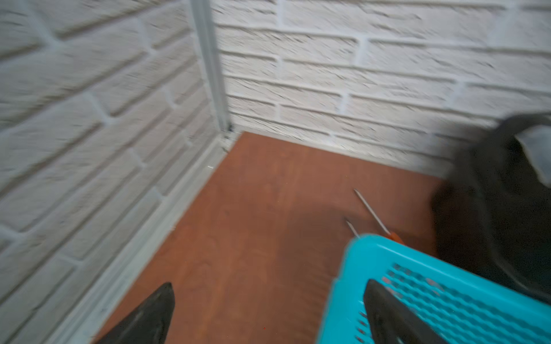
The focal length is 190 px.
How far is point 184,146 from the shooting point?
0.429m

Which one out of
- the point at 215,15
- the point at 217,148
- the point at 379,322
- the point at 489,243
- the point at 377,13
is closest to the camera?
the point at 379,322

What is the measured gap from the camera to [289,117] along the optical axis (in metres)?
0.484

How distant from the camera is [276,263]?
29.6cm

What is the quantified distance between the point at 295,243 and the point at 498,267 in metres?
0.227

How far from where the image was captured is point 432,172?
0.434 metres

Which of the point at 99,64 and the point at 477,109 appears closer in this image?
the point at 99,64

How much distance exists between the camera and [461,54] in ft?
0.973

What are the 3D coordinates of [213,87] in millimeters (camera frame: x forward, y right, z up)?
(460, -140, 199)

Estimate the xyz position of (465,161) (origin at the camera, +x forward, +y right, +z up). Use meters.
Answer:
(0.262, 0.265, 0.020)

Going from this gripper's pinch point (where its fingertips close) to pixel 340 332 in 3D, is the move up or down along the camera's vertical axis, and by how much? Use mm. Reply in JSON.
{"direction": "down", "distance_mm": 68}

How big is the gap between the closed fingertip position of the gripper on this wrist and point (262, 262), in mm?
216

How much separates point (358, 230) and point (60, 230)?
1.411ft

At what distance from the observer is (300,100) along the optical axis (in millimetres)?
445

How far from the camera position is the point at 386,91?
36.8 centimetres

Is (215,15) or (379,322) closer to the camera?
(379,322)

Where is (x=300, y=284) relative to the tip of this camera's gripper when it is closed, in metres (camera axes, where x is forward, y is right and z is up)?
(0.182, 0.041, -0.094)

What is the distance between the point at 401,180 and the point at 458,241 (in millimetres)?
150

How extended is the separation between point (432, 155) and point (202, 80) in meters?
0.524

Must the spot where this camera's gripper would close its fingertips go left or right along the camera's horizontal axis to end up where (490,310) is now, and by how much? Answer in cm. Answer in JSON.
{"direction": "right", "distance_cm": 20.0}

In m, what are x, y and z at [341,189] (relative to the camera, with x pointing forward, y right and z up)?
(0.378, 0.137, -0.023)

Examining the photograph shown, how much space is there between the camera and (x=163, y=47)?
326 mm

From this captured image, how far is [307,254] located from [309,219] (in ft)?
0.197

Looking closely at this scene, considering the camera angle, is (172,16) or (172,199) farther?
(172,199)

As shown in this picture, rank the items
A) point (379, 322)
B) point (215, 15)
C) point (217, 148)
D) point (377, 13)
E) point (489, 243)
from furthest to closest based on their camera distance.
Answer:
point (217, 148)
point (215, 15)
point (377, 13)
point (489, 243)
point (379, 322)

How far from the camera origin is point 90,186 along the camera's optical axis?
272 millimetres

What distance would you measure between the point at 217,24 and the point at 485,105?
51.2 centimetres
